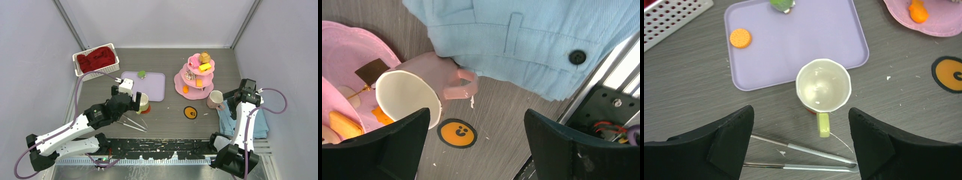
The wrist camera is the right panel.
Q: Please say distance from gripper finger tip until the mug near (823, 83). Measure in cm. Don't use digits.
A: Twenty centimetres
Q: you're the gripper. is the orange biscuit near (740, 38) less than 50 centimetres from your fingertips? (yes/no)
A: Yes
